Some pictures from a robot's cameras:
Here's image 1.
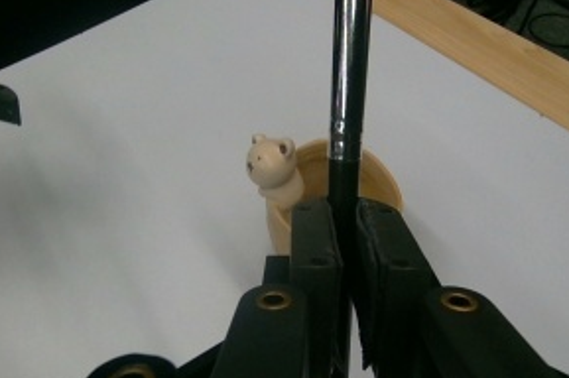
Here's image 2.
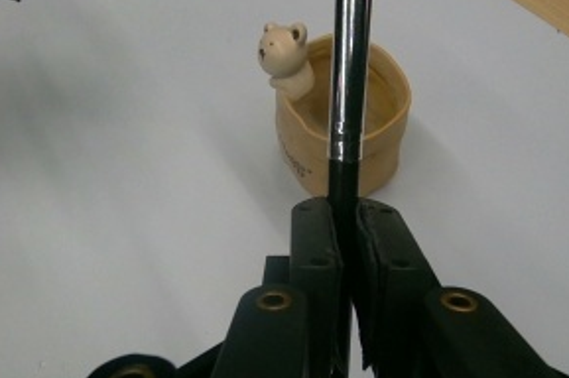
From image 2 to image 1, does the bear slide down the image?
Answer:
Yes
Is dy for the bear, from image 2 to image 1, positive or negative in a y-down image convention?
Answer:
Positive
